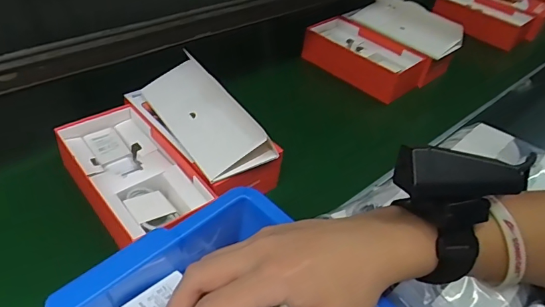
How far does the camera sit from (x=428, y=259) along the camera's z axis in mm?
275

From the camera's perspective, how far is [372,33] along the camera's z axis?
2.357 feet

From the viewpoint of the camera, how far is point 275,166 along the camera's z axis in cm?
47.2

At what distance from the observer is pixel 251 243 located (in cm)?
27.5

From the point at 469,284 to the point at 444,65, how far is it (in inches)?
18.83

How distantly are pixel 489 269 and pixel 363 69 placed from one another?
40.7 cm

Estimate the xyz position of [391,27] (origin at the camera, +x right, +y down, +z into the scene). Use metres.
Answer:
(0.202, -0.214, 0.744)

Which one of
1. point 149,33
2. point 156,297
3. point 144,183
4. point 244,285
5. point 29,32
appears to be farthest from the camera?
point 29,32

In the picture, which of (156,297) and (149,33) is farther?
(149,33)

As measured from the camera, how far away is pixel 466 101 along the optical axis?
2.442ft

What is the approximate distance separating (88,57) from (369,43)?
437 mm

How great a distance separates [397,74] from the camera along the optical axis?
63.0 centimetres

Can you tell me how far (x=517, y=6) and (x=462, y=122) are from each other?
44.3 cm

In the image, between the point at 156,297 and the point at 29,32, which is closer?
the point at 156,297

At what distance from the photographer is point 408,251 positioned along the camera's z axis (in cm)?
27.5

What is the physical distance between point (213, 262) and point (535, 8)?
95.3 cm

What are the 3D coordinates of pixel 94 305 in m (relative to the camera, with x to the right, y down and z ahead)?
(-0.117, 0.100, 0.288)

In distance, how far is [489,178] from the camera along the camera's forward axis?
26.5 cm

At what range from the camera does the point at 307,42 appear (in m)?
0.71

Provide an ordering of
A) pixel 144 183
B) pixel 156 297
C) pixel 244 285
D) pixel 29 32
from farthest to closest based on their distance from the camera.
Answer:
pixel 29 32 → pixel 144 183 → pixel 156 297 → pixel 244 285

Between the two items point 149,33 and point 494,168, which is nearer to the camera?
point 494,168

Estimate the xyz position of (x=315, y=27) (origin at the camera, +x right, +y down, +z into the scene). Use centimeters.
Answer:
(7.0, -20.5, 70.5)

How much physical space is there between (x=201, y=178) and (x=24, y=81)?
13.40 inches
